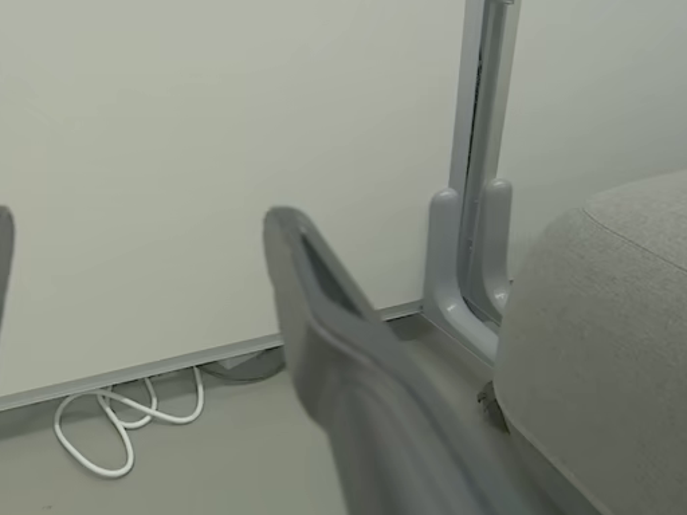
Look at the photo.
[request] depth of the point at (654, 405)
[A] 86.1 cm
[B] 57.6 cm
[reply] B
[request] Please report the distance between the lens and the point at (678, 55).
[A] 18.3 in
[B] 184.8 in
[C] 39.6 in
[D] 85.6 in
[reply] C
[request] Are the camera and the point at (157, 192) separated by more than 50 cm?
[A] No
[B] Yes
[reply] B
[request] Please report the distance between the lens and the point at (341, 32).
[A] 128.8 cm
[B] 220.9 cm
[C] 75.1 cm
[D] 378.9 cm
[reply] C
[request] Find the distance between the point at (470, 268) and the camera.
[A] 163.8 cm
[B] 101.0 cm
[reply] B
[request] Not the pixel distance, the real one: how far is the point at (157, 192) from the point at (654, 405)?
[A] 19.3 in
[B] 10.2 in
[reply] A
